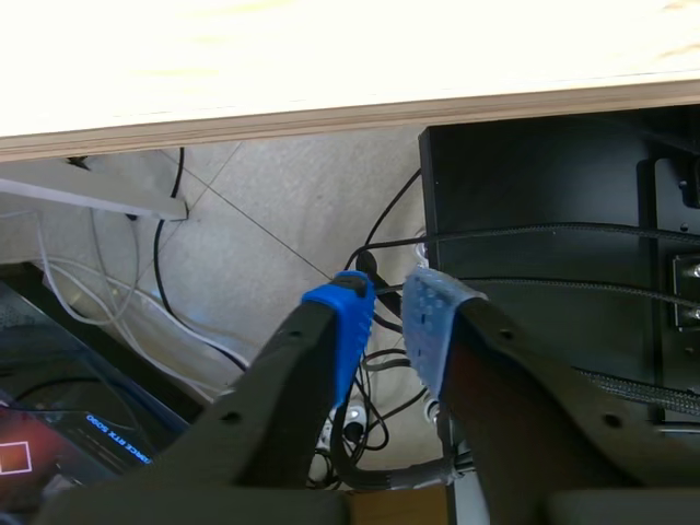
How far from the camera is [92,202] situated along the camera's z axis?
16.98 inches

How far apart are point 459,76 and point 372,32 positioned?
0.016m

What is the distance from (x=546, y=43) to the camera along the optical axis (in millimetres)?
69

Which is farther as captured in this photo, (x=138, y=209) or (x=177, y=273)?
(x=177, y=273)

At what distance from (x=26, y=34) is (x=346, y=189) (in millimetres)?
650

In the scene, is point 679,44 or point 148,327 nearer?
point 679,44

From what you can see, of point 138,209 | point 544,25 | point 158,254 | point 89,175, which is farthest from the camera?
point 158,254

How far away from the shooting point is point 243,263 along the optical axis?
2.337 ft

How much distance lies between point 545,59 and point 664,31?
0.068 feet

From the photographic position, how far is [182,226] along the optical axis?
0.704 metres

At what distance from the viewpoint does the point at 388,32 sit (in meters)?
0.068

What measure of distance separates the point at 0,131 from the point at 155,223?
694mm

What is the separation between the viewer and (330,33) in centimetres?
6.7

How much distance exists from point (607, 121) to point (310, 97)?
28.4 centimetres

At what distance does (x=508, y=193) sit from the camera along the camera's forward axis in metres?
0.286

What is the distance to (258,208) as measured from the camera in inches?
27.74

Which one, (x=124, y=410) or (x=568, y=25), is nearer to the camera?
(x=568, y=25)

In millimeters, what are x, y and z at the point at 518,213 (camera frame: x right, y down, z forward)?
(110, -38, 287)

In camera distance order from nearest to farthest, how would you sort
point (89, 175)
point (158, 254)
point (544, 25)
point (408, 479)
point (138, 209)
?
point (544, 25) < point (408, 479) < point (89, 175) < point (138, 209) < point (158, 254)

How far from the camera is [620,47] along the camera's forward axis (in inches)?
2.77

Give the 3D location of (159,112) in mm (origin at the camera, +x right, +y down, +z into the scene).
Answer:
(-30, -25, 66)

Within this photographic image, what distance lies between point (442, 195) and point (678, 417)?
0.209 meters

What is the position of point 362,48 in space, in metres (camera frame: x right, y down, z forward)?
(0.001, -0.035, 0.068)
